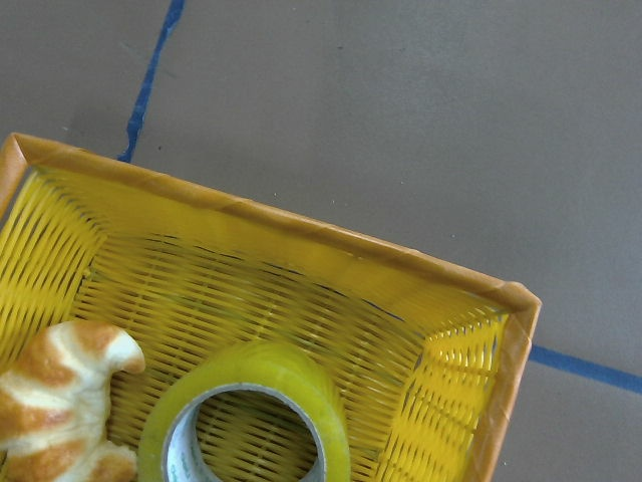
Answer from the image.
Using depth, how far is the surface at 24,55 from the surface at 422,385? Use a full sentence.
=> Taking depth into account, the surface at 24,55 and the surface at 422,385 are 34.3 centimeters apart.
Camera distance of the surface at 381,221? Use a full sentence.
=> The range from the camera to the surface at 381,221 is 29.8 centimeters.
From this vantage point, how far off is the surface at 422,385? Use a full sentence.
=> The range from the camera to the surface at 422,385 is 27.2 centimeters.
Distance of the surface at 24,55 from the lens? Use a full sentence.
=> Relative to the camera, the surface at 24,55 sits at a depth of 31.9 centimeters.
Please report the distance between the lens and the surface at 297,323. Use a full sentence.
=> Seen from the camera, the surface at 297,323 lies at a depth of 28.7 centimeters.
